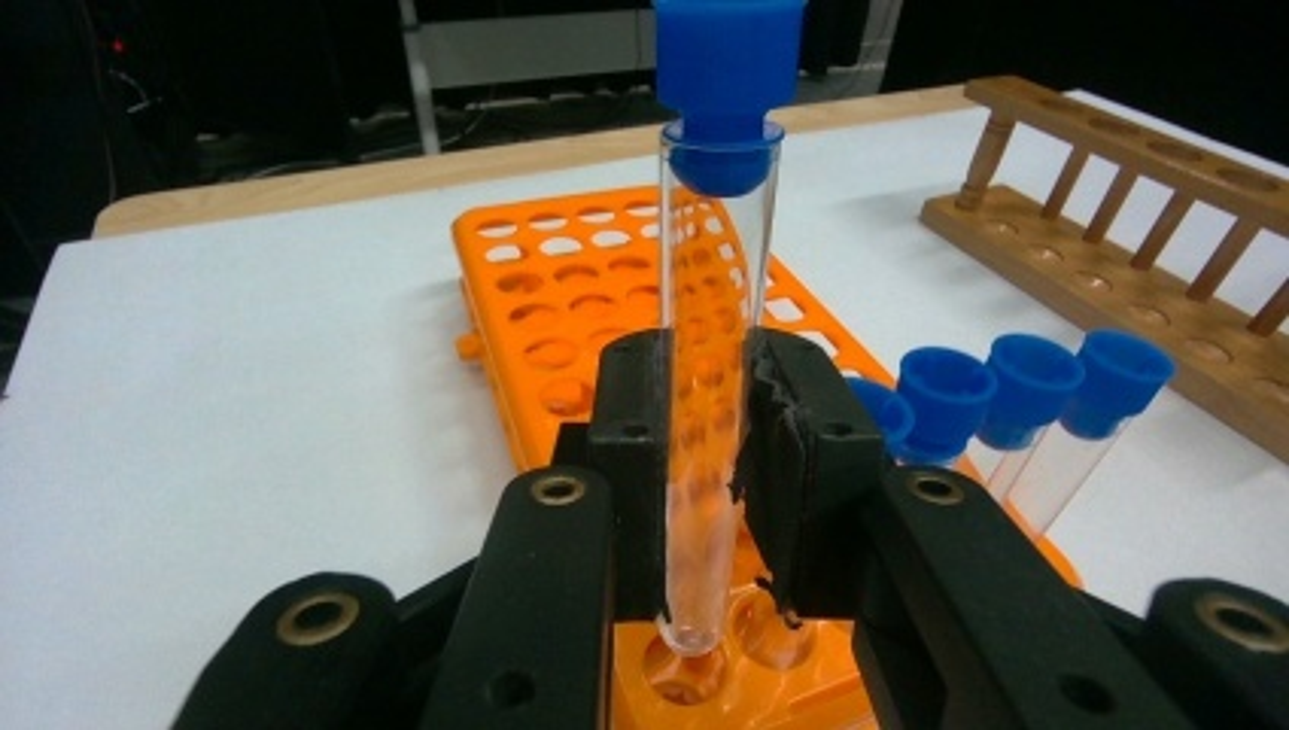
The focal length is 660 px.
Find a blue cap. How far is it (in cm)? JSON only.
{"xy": [1035, 369], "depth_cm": 12.5}
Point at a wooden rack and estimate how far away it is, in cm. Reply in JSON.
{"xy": [1092, 281], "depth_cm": 34.1}
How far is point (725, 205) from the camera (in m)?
0.068
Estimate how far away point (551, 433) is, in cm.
19.6
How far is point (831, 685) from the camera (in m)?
0.143
